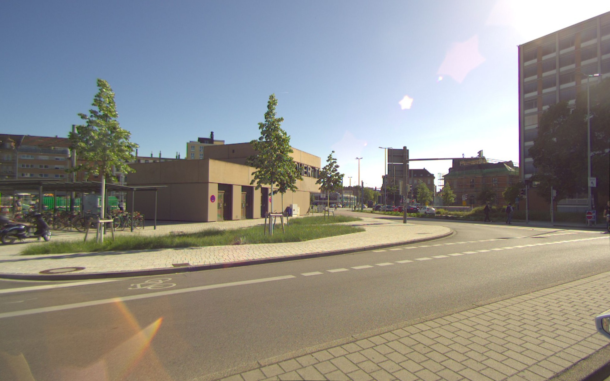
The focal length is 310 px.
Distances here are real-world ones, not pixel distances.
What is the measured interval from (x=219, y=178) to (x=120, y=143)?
1284 centimetres

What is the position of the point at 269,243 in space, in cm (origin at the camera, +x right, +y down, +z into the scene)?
(-129, 169, 1076)

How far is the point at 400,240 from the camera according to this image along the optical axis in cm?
1167

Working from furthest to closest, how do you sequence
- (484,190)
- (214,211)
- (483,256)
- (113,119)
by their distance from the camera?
(484,190) > (214,211) > (113,119) > (483,256)

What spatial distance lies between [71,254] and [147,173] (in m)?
18.6

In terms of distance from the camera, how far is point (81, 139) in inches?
443

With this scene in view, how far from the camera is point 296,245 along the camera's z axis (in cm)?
1005

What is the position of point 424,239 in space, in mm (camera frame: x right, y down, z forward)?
(4628, 1780, 12299)

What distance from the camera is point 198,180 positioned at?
23497 millimetres

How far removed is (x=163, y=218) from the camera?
24.5 meters

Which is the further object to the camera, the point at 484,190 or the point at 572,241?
the point at 484,190

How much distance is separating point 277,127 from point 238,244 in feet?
18.3

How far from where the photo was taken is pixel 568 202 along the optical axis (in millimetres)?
55447

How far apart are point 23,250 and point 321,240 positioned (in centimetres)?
957

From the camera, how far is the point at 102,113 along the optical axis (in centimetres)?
1133

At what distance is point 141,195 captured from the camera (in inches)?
1024

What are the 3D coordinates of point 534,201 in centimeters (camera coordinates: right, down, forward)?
(4359, 155, 5995)

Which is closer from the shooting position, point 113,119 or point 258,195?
point 113,119

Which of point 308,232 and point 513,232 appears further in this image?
point 513,232

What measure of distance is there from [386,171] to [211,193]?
14.4 meters

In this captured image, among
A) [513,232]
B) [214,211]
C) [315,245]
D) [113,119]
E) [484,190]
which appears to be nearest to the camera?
[315,245]

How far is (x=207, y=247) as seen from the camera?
1005 cm

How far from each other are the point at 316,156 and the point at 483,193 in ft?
98.2
